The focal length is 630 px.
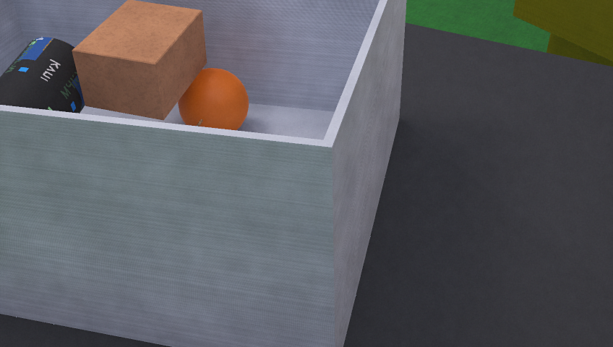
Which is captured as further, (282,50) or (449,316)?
(282,50)

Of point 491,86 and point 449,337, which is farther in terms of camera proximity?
point 491,86

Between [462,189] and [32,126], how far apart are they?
33.7cm

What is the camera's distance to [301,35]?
0.576 metres

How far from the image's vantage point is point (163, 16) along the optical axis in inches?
20.78

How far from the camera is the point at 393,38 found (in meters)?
0.471

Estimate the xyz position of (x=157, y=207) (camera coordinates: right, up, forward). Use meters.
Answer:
(-0.078, -0.018, 0.327)

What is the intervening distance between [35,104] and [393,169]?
29.4cm

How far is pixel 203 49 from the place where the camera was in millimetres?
558

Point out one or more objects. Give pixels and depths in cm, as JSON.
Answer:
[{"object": "box", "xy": [142, 58], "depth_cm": 47.4}]

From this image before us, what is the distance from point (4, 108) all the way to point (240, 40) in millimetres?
309

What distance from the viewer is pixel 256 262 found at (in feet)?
1.094

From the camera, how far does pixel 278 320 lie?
358 millimetres

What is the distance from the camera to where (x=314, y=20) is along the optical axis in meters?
0.564

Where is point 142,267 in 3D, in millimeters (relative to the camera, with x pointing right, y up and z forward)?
(-94, -54, 360)

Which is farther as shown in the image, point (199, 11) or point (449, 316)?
point (199, 11)

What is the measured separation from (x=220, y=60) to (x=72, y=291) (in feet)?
0.969

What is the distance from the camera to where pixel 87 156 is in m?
0.317
